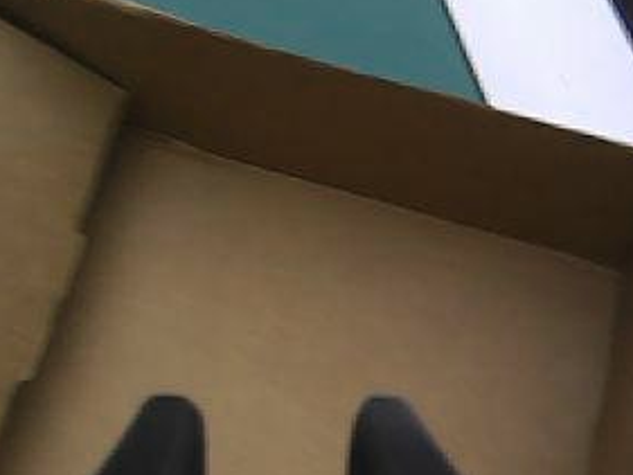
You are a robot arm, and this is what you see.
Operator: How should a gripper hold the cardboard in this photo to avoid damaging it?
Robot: Gently, without crushing it
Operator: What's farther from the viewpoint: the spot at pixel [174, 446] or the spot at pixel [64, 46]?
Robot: spot at pixel [64, 46]
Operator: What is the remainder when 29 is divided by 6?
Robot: The remainder is 5
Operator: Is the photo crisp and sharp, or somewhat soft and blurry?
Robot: It is somewhat soft and blurry, with little fine detail.
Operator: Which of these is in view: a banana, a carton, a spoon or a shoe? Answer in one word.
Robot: Carton
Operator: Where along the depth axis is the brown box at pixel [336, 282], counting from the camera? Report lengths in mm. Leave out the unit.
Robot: 425
